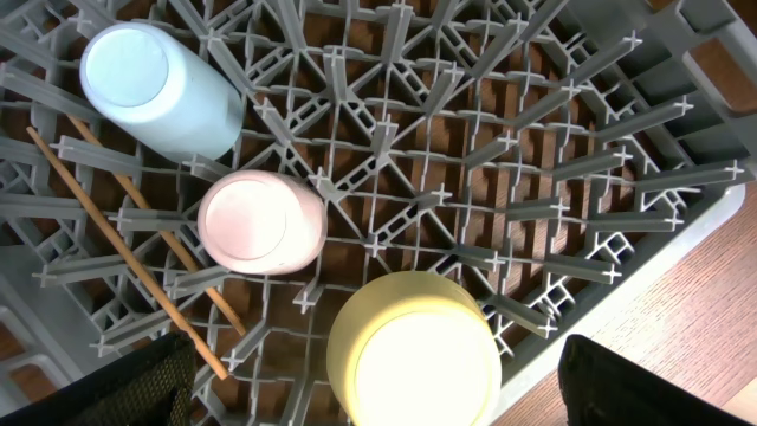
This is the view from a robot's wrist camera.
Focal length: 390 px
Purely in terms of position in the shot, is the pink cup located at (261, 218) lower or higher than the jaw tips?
Higher

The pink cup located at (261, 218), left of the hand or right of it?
Left

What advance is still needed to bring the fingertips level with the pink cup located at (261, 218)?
11.7 centimetres

